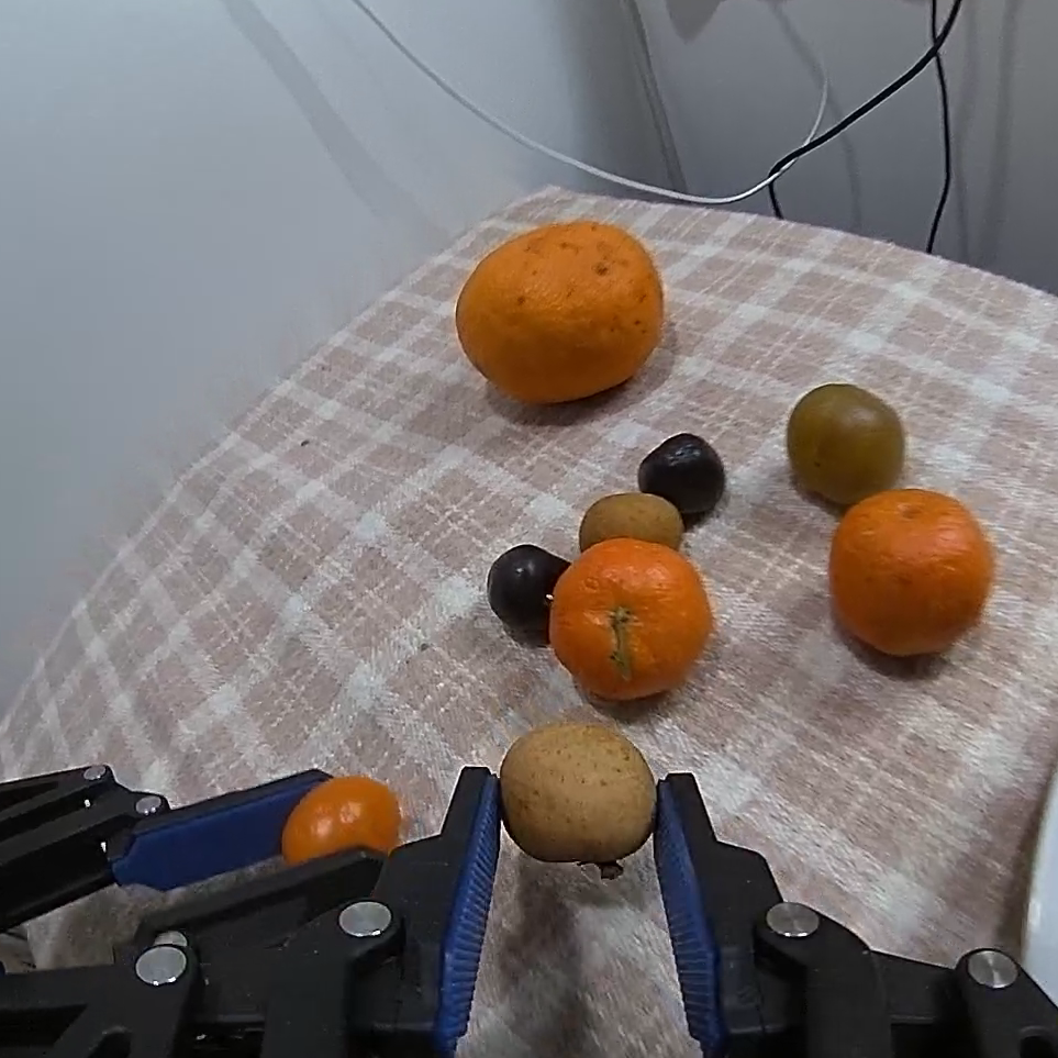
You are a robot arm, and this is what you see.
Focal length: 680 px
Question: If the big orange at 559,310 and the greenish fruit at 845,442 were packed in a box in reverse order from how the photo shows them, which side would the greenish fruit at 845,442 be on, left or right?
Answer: left

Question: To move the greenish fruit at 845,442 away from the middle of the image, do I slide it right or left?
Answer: right

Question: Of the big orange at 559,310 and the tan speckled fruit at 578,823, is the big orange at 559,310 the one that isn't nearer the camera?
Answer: yes

